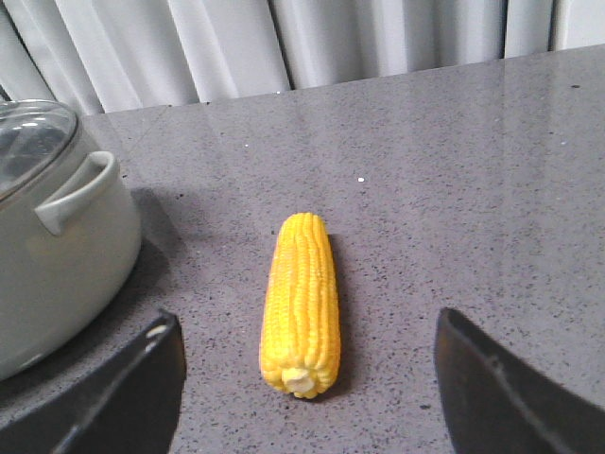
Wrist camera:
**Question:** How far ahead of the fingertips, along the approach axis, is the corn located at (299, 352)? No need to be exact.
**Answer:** About 5 inches.

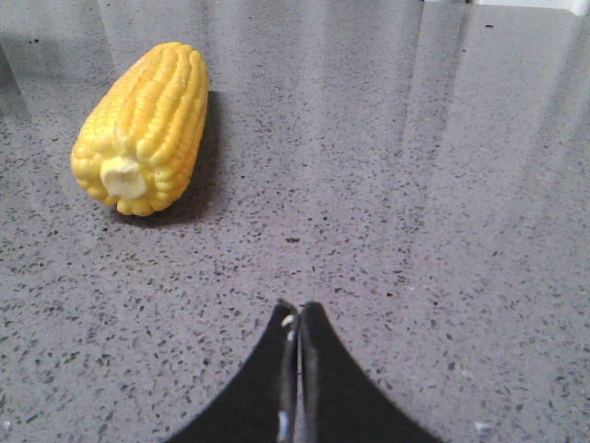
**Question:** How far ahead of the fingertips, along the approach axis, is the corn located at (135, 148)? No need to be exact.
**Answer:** About 3 inches.

